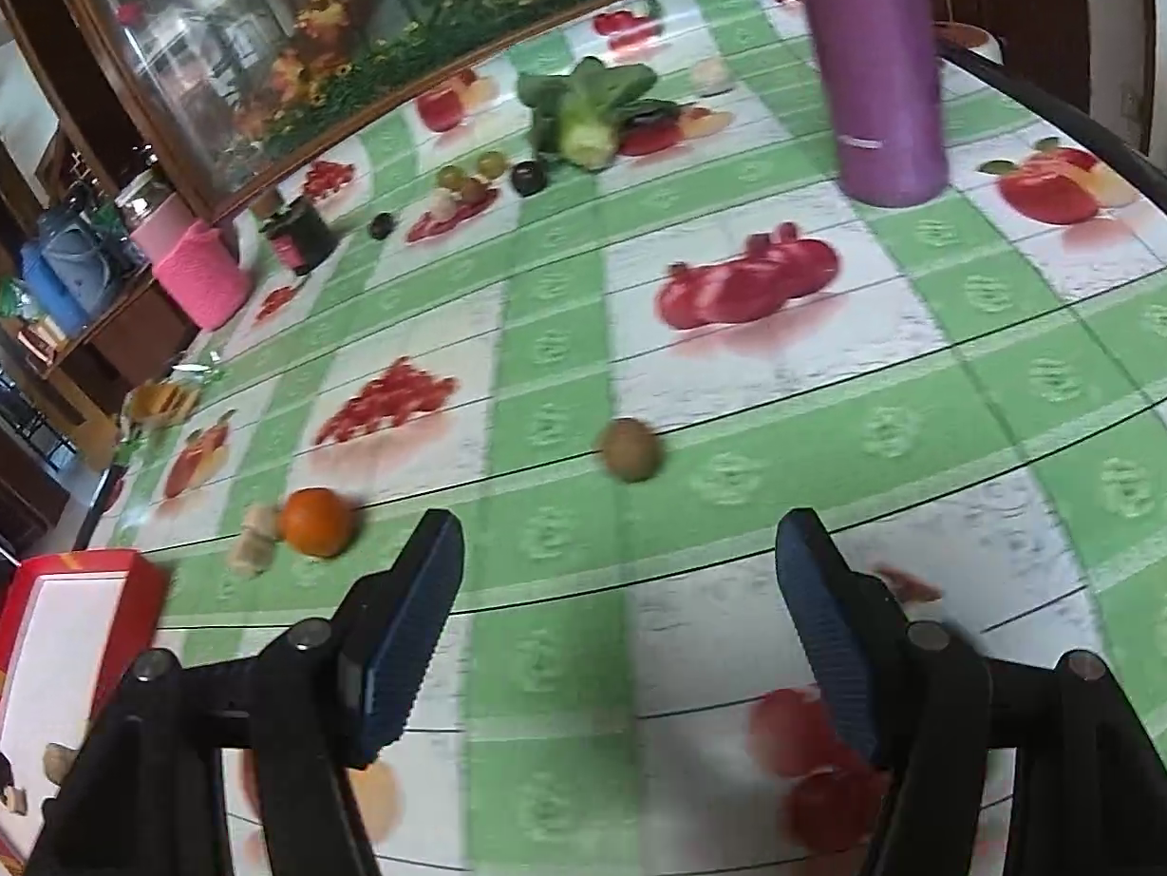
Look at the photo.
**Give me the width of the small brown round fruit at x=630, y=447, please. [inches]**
0.9 inches

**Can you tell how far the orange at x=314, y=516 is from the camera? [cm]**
22.0 centimetres

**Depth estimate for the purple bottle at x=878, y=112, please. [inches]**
9.1 inches

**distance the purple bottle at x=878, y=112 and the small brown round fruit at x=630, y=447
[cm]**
18.9 centimetres

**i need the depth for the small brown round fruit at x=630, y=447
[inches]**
7.8 inches

